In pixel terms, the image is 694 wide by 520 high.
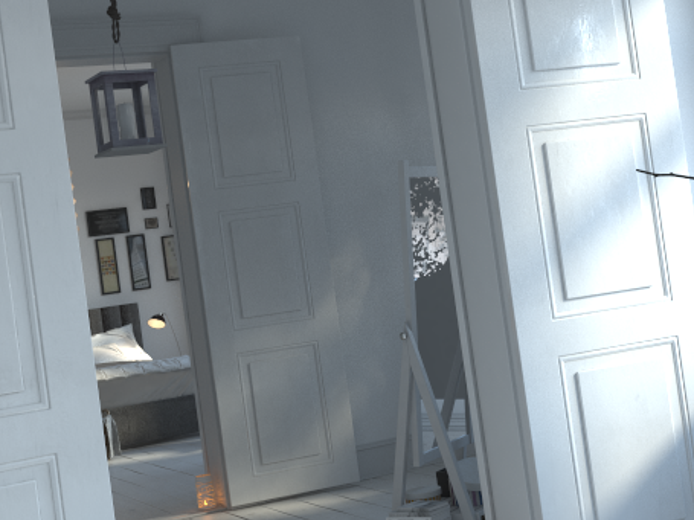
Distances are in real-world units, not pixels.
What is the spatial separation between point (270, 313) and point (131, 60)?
147 cm

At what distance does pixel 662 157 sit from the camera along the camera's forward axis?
4.25 meters

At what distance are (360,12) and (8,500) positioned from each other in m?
4.45

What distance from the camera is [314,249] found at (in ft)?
23.0

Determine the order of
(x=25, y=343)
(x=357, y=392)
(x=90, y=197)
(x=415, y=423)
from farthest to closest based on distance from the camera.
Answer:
(x=90, y=197), (x=357, y=392), (x=415, y=423), (x=25, y=343)

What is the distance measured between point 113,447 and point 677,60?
6.32 metres

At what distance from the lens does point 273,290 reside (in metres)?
6.96

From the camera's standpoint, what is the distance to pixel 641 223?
4225 millimetres

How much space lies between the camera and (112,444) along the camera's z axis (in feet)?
32.0

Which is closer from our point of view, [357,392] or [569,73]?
[569,73]

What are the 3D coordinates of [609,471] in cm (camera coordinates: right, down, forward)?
(81, 66, 416)

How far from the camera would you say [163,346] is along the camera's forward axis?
41.3 feet

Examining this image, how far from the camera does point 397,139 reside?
7.42m

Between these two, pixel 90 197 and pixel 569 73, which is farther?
pixel 90 197

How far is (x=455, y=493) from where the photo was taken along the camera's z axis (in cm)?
495

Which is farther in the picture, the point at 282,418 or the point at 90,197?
the point at 90,197

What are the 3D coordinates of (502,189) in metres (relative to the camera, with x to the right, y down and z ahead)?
(0.48, -0.21, 4.11)

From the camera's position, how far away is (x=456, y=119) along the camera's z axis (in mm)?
4283

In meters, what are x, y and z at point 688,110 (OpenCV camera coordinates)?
(1.16, -0.51, 4.50)

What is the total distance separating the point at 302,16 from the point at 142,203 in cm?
564

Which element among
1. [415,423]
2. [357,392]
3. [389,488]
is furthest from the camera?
[357,392]

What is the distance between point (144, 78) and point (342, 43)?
2030mm

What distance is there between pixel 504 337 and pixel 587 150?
64 centimetres
